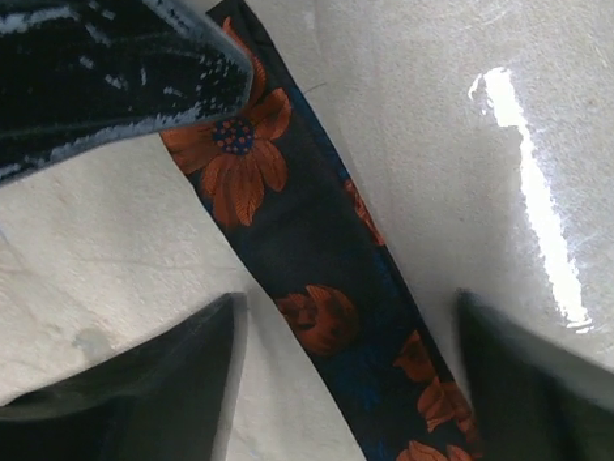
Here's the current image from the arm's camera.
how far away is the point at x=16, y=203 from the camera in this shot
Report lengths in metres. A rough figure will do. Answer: ~0.17 m.
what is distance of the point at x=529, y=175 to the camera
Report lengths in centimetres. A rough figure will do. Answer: ~13 cm.
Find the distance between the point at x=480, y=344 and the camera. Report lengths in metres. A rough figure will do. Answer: ~0.12 m.
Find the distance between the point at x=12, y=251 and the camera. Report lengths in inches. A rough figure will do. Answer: ~7 in.
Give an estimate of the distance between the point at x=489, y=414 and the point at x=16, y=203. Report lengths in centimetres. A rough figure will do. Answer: ~15 cm.
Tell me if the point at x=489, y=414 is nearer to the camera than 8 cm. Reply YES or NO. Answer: NO.
